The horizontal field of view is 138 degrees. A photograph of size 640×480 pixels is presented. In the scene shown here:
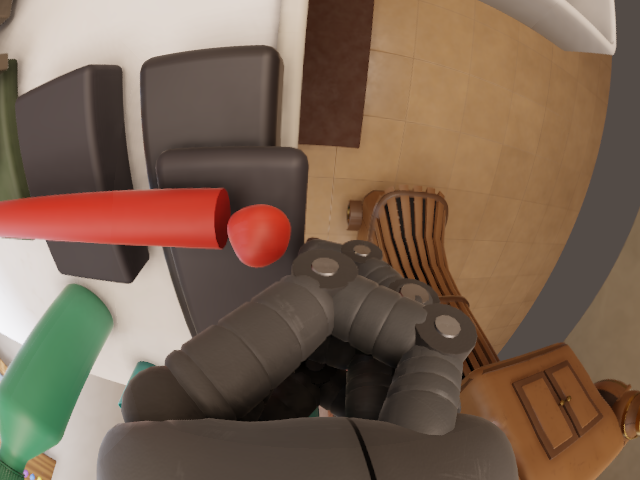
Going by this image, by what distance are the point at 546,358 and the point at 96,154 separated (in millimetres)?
739

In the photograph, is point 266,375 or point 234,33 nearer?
point 266,375

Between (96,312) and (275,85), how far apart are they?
0.354 meters

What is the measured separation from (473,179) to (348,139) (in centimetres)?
71.7

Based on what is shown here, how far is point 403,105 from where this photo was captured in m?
1.032

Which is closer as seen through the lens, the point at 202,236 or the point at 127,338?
the point at 202,236

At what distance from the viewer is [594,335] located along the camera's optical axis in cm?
196.7

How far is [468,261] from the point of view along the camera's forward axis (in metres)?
1.512

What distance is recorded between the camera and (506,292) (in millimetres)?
1718

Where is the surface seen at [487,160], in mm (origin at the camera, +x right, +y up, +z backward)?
(889, 422, -1173)

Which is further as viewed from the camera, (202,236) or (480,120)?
(480,120)

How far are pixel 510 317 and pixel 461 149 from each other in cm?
172.2

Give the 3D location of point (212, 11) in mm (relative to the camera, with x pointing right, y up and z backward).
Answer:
(-83, 176, -139)

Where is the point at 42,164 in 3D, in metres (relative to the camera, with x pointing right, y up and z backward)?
(-0.244, 0.067, -0.134)

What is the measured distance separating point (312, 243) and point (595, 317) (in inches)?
165.12

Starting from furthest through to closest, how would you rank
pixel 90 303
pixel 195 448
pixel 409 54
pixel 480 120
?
pixel 480 120 → pixel 409 54 → pixel 90 303 → pixel 195 448

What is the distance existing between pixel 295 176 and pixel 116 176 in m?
0.164

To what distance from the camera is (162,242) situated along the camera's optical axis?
0.114 meters

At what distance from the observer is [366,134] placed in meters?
1.097

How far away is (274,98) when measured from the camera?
0.445 feet

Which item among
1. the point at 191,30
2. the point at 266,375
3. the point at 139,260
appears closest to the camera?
the point at 266,375

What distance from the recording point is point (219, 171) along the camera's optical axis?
0.132 m

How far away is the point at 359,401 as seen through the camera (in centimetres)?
6.1
